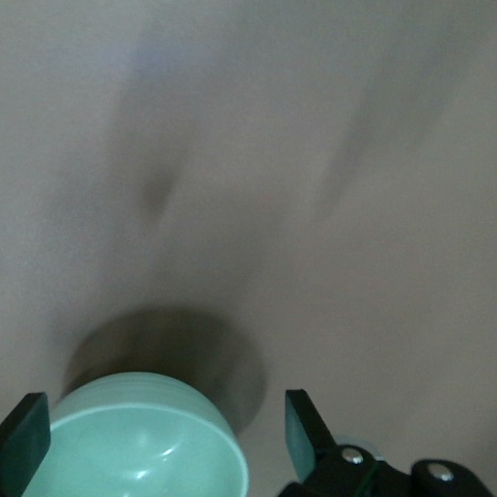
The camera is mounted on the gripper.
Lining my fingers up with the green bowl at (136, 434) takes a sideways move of three centimetres left.
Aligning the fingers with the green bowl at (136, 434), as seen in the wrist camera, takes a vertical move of seven centimetres down.
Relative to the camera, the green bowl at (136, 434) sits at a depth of twenty-six centimetres.
